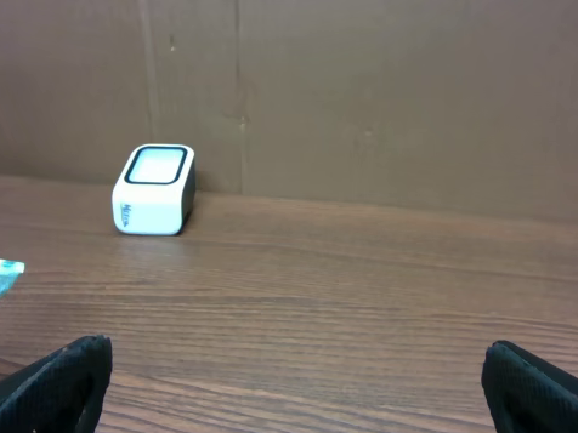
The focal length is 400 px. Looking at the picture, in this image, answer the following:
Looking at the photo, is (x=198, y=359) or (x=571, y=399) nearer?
(x=571, y=399)

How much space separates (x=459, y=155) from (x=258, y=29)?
0.340m

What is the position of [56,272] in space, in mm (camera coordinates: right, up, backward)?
(-258, -62, -440)

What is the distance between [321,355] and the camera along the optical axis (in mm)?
337

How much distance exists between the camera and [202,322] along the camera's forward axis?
1.222ft

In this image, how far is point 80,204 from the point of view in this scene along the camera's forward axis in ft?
1.986

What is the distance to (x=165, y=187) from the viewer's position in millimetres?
506

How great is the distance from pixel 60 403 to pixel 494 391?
0.093m

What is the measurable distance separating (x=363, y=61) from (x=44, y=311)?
48.2 centimetres

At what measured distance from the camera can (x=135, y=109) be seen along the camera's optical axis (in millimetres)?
625

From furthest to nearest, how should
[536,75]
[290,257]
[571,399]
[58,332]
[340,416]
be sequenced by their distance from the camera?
[536,75] → [290,257] → [58,332] → [340,416] → [571,399]

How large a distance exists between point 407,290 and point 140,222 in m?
0.337

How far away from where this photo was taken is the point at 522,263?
0.475 m

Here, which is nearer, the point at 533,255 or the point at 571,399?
the point at 571,399

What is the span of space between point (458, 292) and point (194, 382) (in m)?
0.284

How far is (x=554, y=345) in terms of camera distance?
352 mm

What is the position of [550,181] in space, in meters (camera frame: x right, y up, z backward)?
(0.384, 0.052, -0.567)

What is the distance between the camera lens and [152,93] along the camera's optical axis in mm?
610

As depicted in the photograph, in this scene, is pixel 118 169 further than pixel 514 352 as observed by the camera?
Yes

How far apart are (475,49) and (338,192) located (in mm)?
274

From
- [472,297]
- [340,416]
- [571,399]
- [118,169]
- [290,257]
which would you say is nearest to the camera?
[571,399]

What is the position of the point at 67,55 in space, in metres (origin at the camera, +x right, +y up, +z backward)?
(-0.341, 0.249, -0.606)

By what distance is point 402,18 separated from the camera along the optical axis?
0.509m
